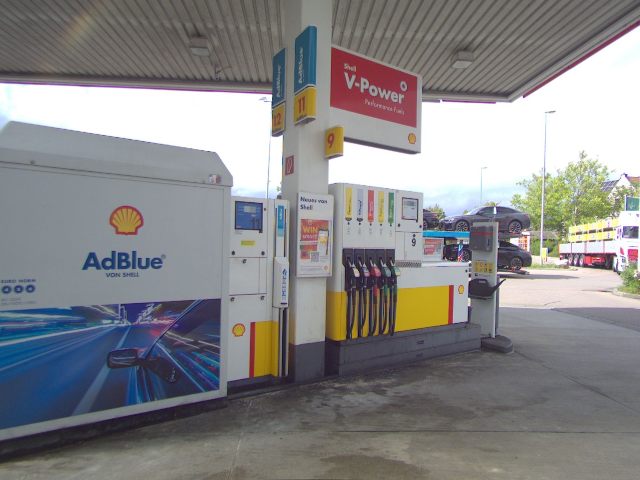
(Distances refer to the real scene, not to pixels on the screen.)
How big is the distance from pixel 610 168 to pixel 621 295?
55.4 metres

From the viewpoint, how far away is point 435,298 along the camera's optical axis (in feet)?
17.5

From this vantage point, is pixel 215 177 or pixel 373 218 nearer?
pixel 215 177

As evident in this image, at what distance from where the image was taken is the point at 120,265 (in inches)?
122

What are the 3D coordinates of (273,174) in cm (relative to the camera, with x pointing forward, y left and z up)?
(400, 48, 64)

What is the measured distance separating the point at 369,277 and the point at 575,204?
65.5 metres

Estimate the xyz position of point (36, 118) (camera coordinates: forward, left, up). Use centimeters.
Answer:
(278, 201, 83)

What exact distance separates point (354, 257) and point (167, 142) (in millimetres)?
2268

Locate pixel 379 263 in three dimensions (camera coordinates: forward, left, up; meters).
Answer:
(4.68, -0.70, -0.27)

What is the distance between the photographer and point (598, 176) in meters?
54.7

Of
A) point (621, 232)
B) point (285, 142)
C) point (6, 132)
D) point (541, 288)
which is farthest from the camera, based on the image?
point (621, 232)

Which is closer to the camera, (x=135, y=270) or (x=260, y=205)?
(x=135, y=270)

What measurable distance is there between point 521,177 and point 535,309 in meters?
71.3

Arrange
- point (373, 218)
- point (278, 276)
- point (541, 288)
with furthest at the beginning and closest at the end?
point (541, 288) > point (373, 218) > point (278, 276)

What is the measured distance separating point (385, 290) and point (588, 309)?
7965mm

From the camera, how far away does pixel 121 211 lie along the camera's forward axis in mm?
3109

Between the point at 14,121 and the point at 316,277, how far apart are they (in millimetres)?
2905

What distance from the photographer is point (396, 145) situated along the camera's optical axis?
521 centimetres

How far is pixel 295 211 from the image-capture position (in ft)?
13.6

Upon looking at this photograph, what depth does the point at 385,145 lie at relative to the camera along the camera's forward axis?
5.10m

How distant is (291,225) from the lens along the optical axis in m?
4.32

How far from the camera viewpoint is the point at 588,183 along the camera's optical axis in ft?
196

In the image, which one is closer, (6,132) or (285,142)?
(6,132)
